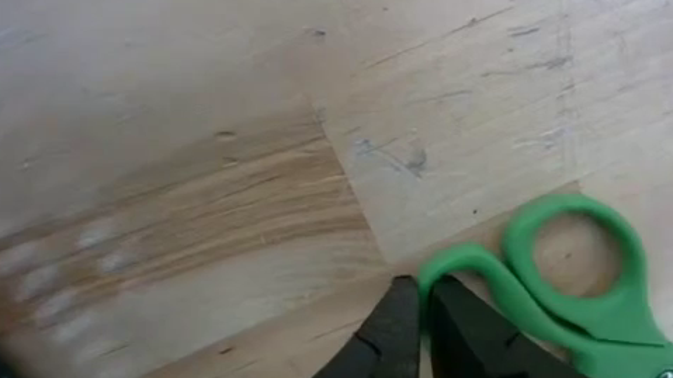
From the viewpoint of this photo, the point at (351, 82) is 9.1 centimeters away.
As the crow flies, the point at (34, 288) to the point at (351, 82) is 8.1 centimeters.
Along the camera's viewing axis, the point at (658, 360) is 10.3 centimeters out.
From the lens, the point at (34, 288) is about 10.2 centimeters away.
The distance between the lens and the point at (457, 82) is 9.1 centimeters.
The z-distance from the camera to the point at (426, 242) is 10.0 centimeters.
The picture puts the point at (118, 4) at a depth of 8.7 centimeters.
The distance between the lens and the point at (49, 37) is 8.9 centimeters.
